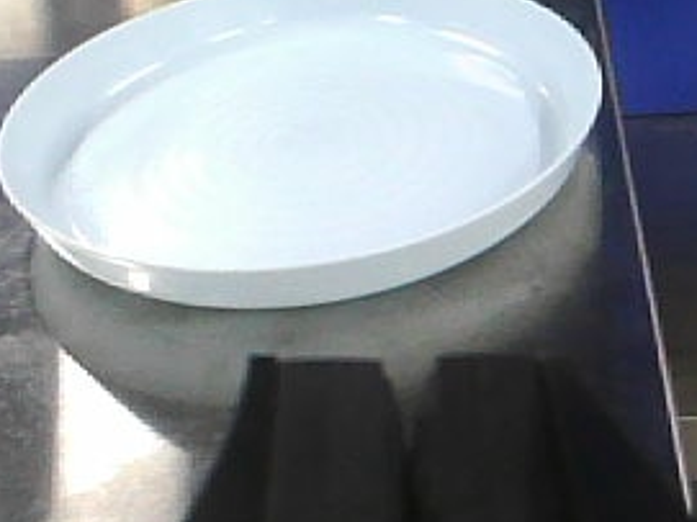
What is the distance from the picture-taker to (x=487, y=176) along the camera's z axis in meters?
0.371

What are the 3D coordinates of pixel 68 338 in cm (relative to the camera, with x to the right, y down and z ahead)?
(-7.1, 1.9, 33.5)

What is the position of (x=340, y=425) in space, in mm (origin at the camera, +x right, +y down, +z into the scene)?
(-1, 13, 104)

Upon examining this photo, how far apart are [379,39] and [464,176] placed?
9.5cm

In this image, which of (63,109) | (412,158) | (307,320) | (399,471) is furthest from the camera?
(63,109)

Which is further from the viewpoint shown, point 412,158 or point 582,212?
point 412,158

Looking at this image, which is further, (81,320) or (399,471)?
(81,320)

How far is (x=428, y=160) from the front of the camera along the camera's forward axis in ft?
1.254

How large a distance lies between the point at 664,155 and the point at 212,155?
0.794 m

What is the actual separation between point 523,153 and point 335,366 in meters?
0.274

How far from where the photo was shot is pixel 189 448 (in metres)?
0.297

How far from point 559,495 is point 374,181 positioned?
0.283m

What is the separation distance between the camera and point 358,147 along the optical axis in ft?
1.288

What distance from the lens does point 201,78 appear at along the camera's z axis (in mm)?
441

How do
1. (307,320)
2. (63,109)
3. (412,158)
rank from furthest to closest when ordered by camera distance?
(63,109)
(412,158)
(307,320)

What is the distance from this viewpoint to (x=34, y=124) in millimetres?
401

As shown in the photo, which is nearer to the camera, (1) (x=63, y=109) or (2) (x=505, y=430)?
(2) (x=505, y=430)

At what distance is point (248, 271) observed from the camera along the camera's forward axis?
0.318m

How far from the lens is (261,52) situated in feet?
1.482

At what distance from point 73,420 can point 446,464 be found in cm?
22.2

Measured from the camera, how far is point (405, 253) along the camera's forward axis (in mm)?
323

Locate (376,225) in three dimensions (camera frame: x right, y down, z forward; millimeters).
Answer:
(8, -10, 359)

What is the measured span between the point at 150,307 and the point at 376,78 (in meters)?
0.127
